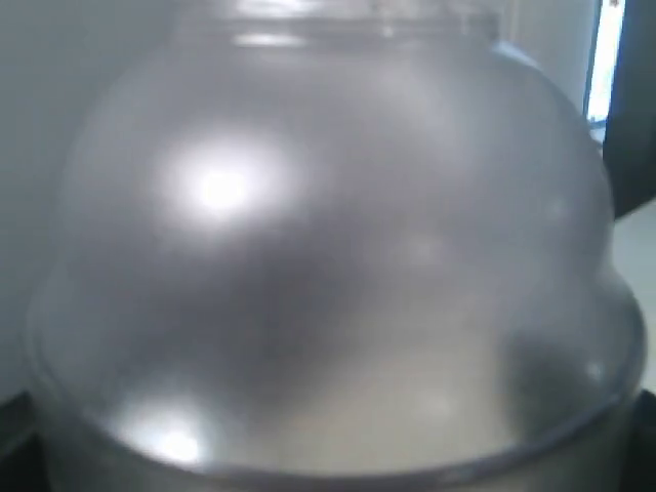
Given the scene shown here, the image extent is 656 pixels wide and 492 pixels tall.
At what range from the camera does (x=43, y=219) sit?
0.72 m

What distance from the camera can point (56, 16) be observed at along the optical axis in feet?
2.21

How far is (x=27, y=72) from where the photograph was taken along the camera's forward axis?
66.7cm

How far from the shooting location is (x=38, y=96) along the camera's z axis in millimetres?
682

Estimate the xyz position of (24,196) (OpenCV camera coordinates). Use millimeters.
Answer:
(-416, -37, 703)

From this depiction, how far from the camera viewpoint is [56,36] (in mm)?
678

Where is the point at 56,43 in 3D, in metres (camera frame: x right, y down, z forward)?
(-0.359, -0.239, 0.680)

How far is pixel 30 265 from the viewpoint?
0.73m

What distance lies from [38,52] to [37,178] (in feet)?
0.55

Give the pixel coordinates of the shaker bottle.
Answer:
(328, 257)

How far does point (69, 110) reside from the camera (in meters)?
0.71

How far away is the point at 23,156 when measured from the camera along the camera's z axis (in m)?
0.69
